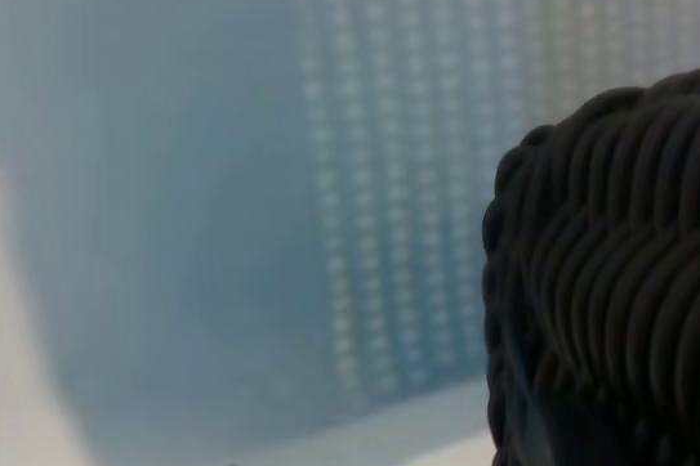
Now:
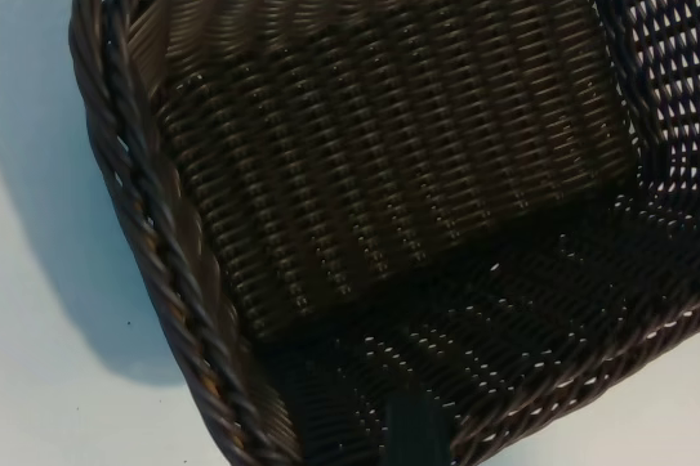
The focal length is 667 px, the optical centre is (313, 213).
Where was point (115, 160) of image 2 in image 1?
moved
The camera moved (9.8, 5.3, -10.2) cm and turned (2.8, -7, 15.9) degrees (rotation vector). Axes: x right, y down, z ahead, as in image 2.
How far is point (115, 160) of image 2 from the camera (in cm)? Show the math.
In image 1: it moved, so can't triangulate
Estimated depth ≈ 10.4 cm
